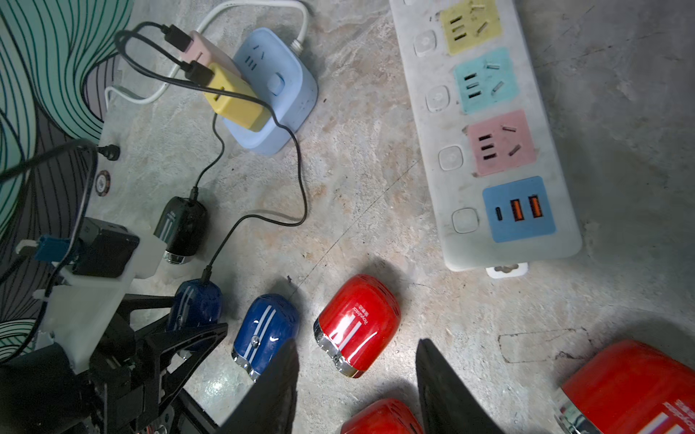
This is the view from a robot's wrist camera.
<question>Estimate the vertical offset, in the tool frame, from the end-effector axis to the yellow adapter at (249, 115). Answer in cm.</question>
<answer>6.5 centimetres up</answer>
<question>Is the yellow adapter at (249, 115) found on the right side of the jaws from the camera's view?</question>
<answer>no</answer>
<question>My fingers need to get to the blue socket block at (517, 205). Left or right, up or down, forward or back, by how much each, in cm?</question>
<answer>10.3 centimetres to the right; 2.3 centimetres up; 8.0 centimetres forward</answer>
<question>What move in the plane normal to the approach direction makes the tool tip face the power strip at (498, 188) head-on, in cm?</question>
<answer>9.3 centimetres to the right; 3.0 centimetres up</answer>
